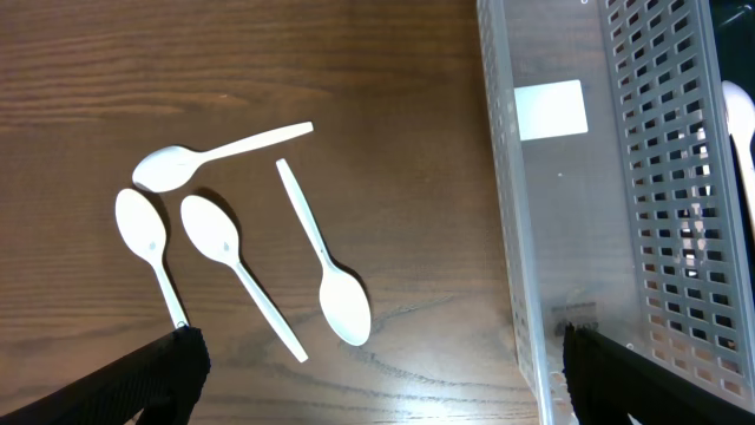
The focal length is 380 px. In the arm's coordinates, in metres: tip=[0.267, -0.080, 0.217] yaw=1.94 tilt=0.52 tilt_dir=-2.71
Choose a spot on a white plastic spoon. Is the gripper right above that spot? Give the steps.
White plastic spoon: at (737, 104)
Spot straight below the gripper: (388, 270)
Error right in the image ~ 0.279 m
Error up in the image ~ 0.137 m
Image right, in the arm's axes = (cos(yaw), sin(yaw)) = (cos(1.94), sin(1.94)) = (-0.361, 0.933)
Image up, in the arm's axes = (-sin(yaw), cos(yaw)) = (-0.933, -0.361)
Move = error right * image right + error up * image up = 0.279 * (-0.361, 0.933) + 0.137 * (-0.933, -0.361) = (-0.229, 0.211) m
Target = tip + move = (0.267, -0.080) + (-0.229, 0.211) = (0.038, 0.131) m
Distance to move = sqrt((-0.229)**2 + 0.211**2) = 0.311 m
Lined up (within 0.02 m)? 0.311 >= 0.02, so no
